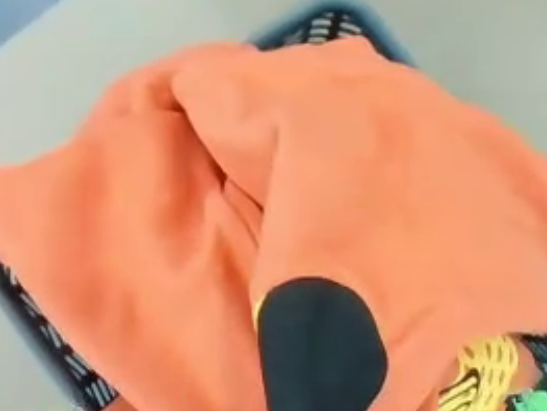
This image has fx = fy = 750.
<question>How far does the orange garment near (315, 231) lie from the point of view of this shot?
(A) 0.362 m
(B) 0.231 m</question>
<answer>B</answer>
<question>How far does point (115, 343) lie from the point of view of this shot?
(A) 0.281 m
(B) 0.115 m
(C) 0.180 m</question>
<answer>A</answer>
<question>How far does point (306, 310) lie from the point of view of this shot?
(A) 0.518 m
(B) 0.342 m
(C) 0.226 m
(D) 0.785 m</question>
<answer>C</answer>
